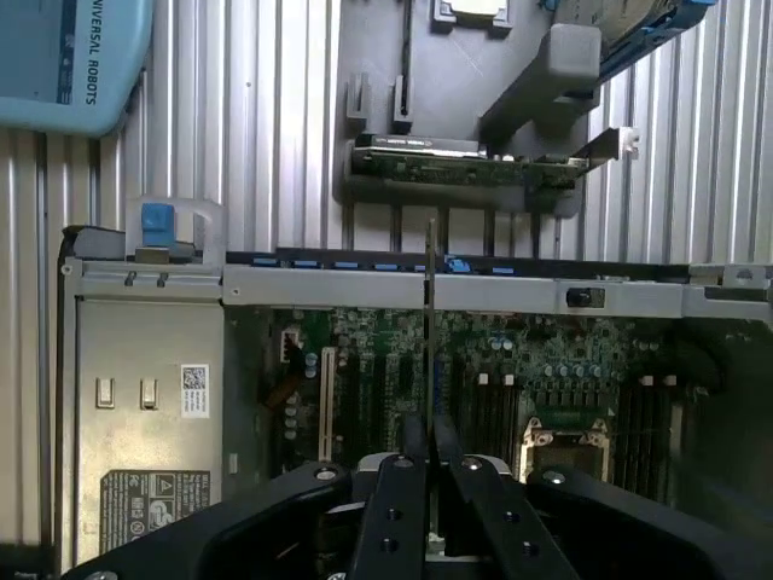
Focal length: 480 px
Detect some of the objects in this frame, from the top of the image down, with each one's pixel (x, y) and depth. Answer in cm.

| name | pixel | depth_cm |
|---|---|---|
| blue black plastic part | [691, 18] | 24.4 |
| open metal server chassis | [121, 320] | 21.7 |

